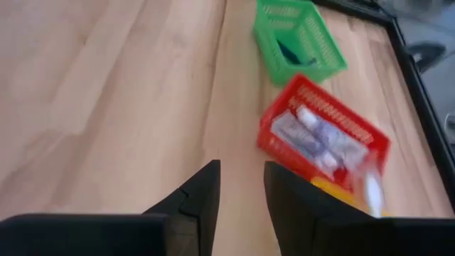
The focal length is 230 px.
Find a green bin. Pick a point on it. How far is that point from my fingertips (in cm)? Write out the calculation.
Where the fingertips would meet: at (248, 168), depth ~ 10.9 cm
Green bin: at (289, 24), depth ~ 42.5 cm
Forward = object depth - fingertip depth = 42.5 - 10.9 = 31.6 cm
Right of the fingertips ~ 10.7 cm
Down from the fingertips ~ -21.2 cm
Straight-line distance = sqrt(forward**2 + right**2 + down**2) = sqrt(31.6**2 + 10.7**2 + (-21.2)**2) = 39.5 cm
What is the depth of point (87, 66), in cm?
29.5
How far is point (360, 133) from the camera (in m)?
0.31
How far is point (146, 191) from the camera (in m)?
0.24
